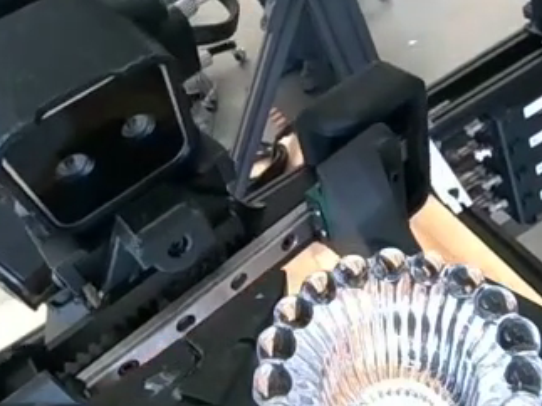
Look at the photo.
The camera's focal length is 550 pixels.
How much distance separates the camera from the spot at (440, 2)? 111.9in.
How much farther from the viewer is the spot at (410, 86) than the spot at (521, 368)? 3.8in.
Estimate the camera's range to the spot at (183, 239). 6.3in.
the depth at the spot at (354, 31)? 19.6in.
